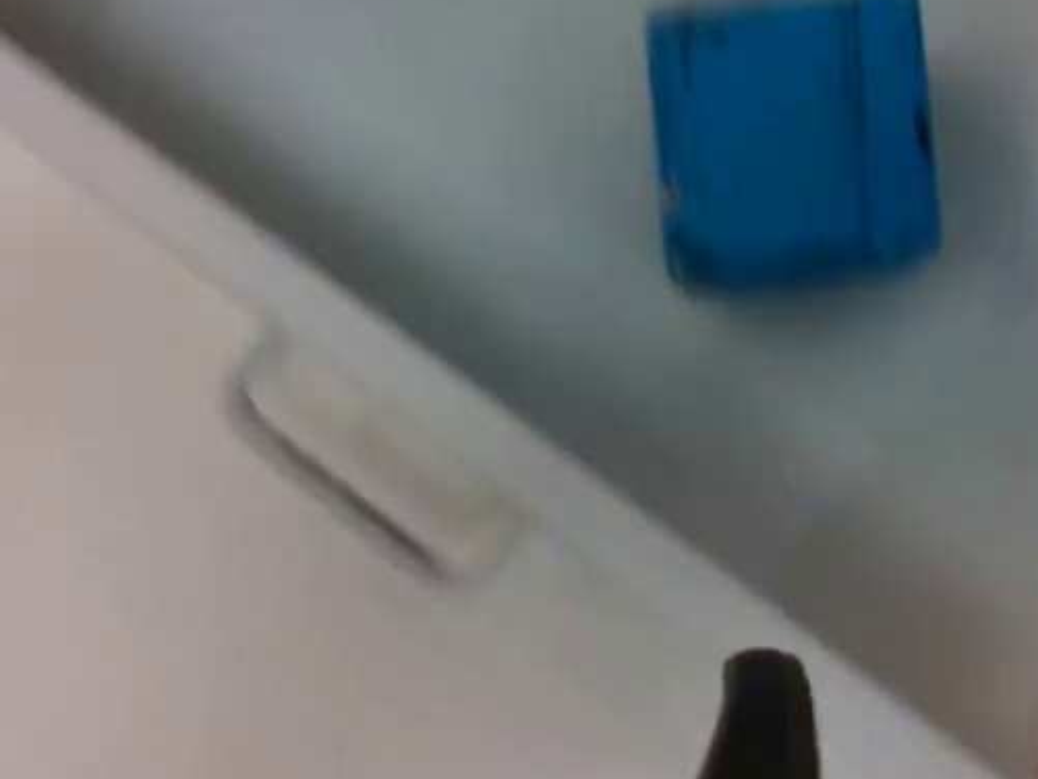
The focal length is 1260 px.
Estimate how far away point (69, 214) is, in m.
0.291
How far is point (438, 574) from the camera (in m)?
0.277
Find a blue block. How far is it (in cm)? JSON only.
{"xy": [794, 96], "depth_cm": 22.8}
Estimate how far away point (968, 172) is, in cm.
28.6
